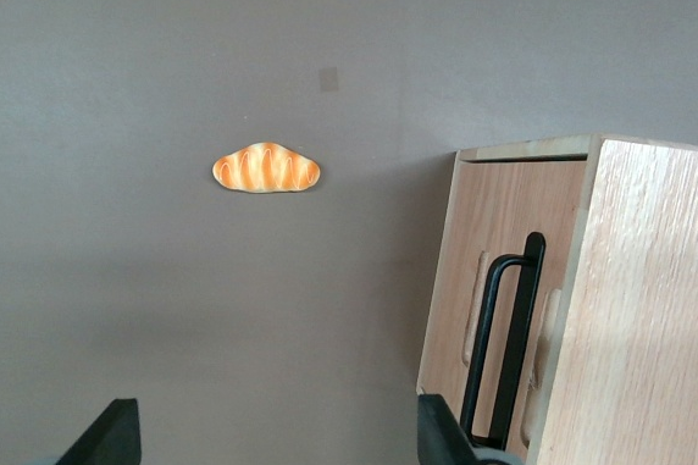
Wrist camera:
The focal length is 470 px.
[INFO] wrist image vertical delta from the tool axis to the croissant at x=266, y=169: 5.7cm up
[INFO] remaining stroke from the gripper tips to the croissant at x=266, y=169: 44.4cm
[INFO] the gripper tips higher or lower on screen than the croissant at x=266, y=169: lower
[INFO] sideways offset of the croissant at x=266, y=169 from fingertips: 4.1cm left
